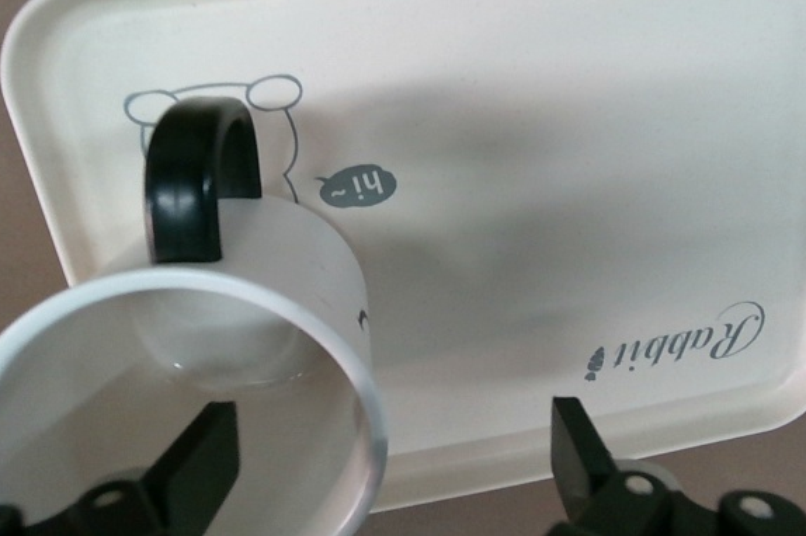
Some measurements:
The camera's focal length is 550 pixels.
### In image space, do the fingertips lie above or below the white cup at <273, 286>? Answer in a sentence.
In the camera image, the fingertips are below the white cup at <273, 286>.

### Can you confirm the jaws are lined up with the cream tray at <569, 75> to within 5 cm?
No.

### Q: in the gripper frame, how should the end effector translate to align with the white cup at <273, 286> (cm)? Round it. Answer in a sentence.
To face the white cup at <273, 286> head-on, the hand should translate 3 cm to the left and 5 cm up.

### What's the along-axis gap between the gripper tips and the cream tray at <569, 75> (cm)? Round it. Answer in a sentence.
The approach-axis offset between the TCP and the cream tray at <569, 75> is 5 cm.

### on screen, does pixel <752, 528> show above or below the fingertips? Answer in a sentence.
Pixel <752, 528> appears below the fingertips in the photo.

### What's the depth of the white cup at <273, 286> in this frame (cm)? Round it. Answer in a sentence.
Looking through the camera, the white cup at <273, 286> is about 12 cm away.

